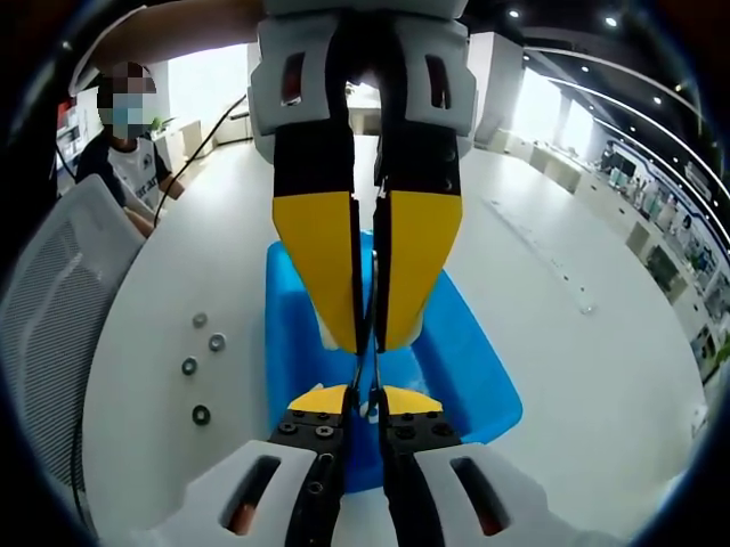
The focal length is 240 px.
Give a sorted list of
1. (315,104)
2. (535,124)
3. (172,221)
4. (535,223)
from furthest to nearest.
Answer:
(535,124)
(535,223)
(172,221)
(315,104)

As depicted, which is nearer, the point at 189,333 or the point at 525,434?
the point at 525,434

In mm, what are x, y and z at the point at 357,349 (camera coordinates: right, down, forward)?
(-3, 21, 70)

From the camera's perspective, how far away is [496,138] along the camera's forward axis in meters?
2.689

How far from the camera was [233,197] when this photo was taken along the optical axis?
0.337 meters

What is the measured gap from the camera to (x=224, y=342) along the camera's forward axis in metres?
0.163

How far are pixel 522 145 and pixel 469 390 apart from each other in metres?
3.376

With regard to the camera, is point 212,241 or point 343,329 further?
point 212,241

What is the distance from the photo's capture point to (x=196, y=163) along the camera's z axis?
108.90 inches

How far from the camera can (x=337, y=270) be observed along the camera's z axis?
63 mm

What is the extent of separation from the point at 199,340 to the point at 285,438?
150 mm

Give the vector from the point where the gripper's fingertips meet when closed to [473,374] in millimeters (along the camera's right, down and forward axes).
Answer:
(60, -5, 1)

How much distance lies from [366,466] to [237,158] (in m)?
0.667

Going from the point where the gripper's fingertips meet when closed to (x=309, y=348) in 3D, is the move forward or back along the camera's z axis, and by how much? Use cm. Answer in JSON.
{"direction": "forward", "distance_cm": 4.2}

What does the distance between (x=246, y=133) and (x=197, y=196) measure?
169.93 inches

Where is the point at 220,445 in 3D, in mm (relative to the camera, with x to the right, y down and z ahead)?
(-95, 108, 107)

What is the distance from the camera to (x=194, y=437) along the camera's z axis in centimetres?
10.5

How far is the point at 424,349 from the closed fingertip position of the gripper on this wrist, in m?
0.061

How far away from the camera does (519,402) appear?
0.095m

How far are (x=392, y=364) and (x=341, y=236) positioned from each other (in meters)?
0.128

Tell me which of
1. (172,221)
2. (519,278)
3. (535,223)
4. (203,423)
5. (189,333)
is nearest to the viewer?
(203,423)

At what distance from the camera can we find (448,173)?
0.060m

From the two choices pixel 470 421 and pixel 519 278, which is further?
pixel 519 278

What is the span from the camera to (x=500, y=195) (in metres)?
0.427

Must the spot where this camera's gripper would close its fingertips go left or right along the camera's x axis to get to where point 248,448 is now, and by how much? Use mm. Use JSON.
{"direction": "left", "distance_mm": 38}

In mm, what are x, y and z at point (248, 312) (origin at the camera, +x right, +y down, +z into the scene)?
(-101, 29, 186)

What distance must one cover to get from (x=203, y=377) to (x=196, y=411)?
2.8 centimetres
